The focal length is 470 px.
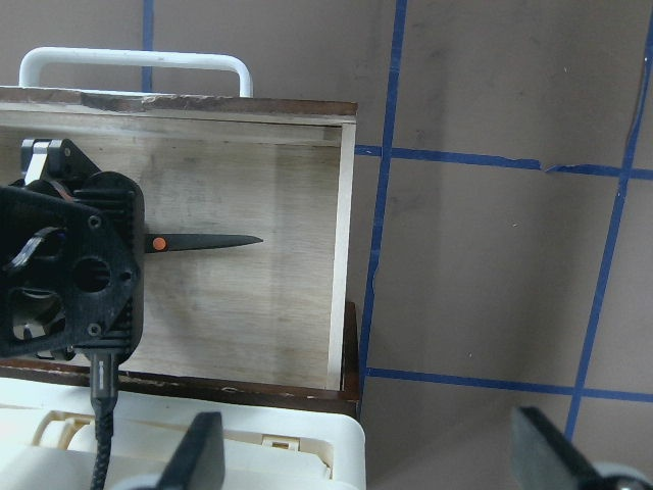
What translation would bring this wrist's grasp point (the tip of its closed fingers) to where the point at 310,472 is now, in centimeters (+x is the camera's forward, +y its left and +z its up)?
(9.0, 2.1, -6.1)

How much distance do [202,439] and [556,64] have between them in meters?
0.462

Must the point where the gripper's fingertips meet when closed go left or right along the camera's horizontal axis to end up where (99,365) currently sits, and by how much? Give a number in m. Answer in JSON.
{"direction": "left", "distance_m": 0.123}

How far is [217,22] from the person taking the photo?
453 mm

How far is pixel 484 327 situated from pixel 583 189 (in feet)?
0.558

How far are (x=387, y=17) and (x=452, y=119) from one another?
114 mm

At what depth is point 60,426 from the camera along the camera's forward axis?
0.270 m

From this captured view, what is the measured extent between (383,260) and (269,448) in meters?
0.265

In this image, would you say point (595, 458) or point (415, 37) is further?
point (595, 458)

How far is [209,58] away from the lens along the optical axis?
0.328 metres

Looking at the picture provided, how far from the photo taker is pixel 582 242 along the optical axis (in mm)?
479

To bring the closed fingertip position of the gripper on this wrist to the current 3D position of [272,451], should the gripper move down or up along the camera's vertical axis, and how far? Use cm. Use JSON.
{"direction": "down", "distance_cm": 5.5}

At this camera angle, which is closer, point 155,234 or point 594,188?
point 155,234

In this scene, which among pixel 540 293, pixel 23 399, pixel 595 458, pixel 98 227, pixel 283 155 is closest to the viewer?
pixel 98 227

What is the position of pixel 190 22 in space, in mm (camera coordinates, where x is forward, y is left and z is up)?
(454, 132, 215)

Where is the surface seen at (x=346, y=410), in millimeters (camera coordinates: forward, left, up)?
(301, -12, -104)

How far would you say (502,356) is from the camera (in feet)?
1.668

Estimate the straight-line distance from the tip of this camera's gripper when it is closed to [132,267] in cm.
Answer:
12.7

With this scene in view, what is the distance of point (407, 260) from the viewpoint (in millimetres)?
491

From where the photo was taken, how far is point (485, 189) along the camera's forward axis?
1.551ft

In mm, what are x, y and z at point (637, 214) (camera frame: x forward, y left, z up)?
(471, -309, 32)

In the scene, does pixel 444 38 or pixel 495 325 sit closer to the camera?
pixel 444 38

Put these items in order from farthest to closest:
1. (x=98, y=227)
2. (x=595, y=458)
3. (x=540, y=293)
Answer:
(x=595, y=458)
(x=540, y=293)
(x=98, y=227)

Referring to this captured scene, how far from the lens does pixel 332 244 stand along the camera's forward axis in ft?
1.227

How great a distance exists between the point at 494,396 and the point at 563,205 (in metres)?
0.217

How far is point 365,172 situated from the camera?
475 millimetres

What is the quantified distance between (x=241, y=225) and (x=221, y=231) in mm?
16
